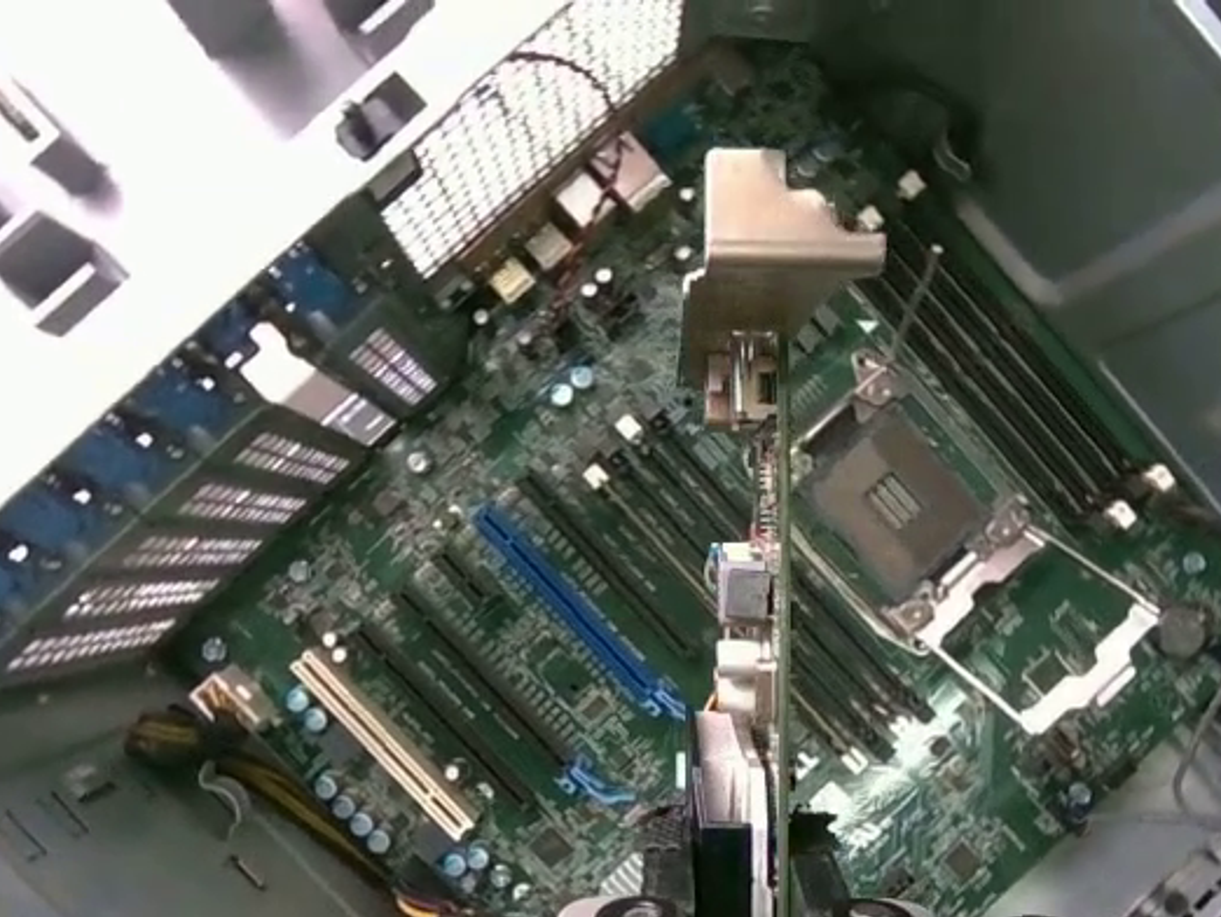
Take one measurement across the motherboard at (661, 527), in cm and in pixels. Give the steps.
True size ≈ 30.4 cm
Endpoints: (433, 293), (1009, 885)
Apparent size = √((1009 − 433)² + (885 − 293)²) = 826 px
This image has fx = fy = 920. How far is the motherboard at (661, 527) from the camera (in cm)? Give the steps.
Depth = focal length × true size / apparent size = 920 × 30.4 / 826 = 33.9 cm
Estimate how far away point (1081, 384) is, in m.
0.35
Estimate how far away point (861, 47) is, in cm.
31.9
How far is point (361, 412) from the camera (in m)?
0.29
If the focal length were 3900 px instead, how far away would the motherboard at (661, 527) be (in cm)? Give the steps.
Depth = focal length × true size / apparent size = 3900 × 30.4 / 826 = 143.5 cm
